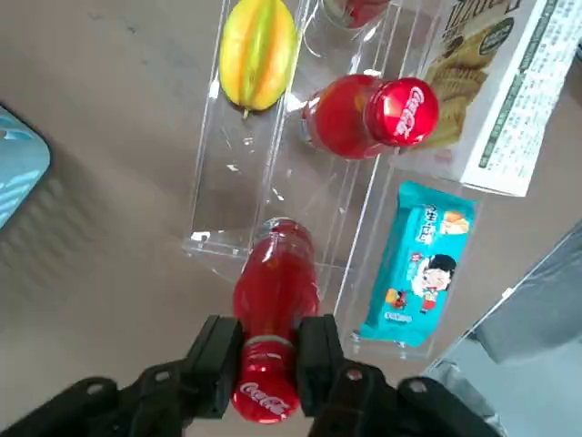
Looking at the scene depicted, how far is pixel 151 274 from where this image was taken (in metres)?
0.420

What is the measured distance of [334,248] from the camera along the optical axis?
433 mm

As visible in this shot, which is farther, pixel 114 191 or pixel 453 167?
pixel 114 191

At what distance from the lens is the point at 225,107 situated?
0.382m

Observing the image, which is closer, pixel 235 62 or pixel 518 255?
pixel 235 62

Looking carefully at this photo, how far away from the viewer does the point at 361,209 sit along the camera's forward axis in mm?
424

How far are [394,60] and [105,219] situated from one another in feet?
1.212

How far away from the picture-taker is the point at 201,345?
0.382ft

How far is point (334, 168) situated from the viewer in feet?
1.343

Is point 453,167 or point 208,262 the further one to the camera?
point 208,262

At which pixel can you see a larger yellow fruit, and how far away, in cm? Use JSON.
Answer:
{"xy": [256, 50], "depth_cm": 30.9}

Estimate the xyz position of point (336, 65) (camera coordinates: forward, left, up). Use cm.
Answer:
(38.2, -4.6, 17.1)

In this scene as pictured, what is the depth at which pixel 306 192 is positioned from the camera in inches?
16.28

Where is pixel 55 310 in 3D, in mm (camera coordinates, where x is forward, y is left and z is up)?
(418, 287, -106)

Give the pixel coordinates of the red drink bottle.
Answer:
[274,278]

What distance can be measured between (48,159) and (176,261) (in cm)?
17.2

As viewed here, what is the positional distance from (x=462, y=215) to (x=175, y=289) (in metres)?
0.331

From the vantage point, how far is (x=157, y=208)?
1.316ft

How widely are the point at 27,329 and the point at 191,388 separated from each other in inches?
17.26
